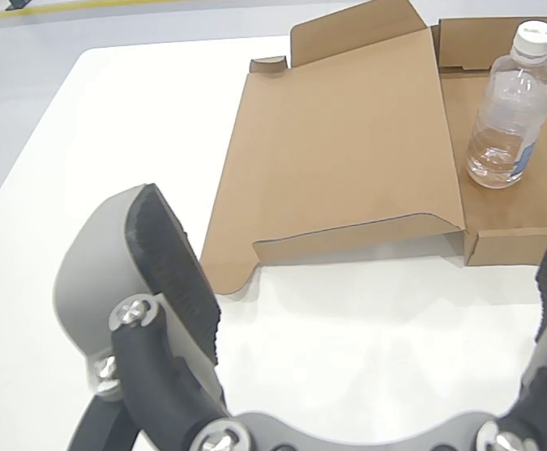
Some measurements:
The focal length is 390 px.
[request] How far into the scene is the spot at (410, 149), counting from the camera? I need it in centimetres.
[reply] About 38.0 cm.
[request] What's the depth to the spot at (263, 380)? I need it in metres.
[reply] About 0.364 m.
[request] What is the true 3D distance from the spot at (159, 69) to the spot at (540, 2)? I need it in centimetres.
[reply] About 210.6 cm.
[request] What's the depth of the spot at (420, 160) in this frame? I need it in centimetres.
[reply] About 36.7 cm.
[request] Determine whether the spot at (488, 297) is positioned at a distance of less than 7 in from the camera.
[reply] No.
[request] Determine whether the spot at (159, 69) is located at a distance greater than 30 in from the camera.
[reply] No.
